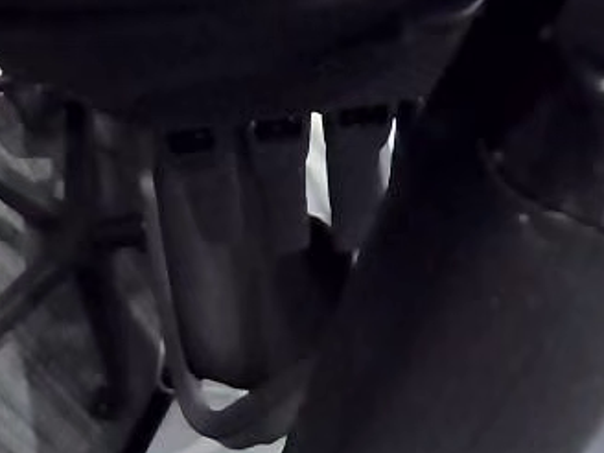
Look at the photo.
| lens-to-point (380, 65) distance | 0.065m |
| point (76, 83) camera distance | 0.066m |
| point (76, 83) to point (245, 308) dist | 0.441m |
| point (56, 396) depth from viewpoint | 0.875m |
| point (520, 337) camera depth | 0.052m |
